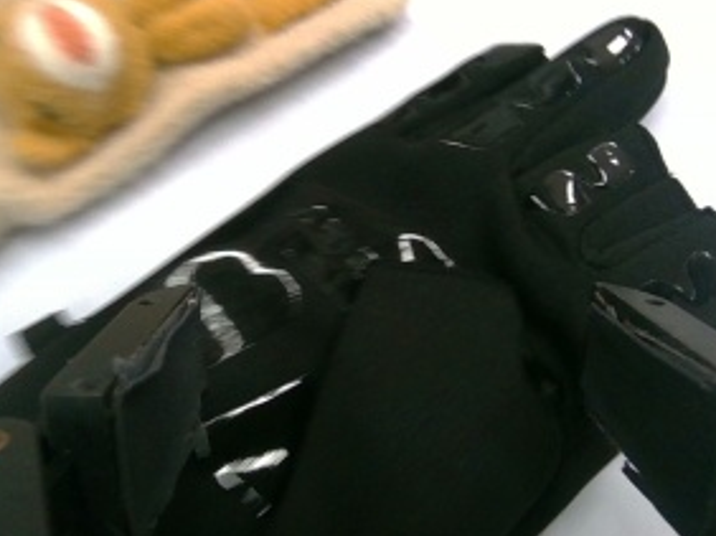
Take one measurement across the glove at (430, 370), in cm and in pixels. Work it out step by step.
Actual span ≈ 9.0 cm
Endpoints: (303, 168), (533, 533)
Apparent span = sqrt((533 - 303)^2 + (533 - 168)^2) = 431 px
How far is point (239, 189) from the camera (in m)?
0.149
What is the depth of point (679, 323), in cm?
7.7
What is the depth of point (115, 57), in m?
0.134
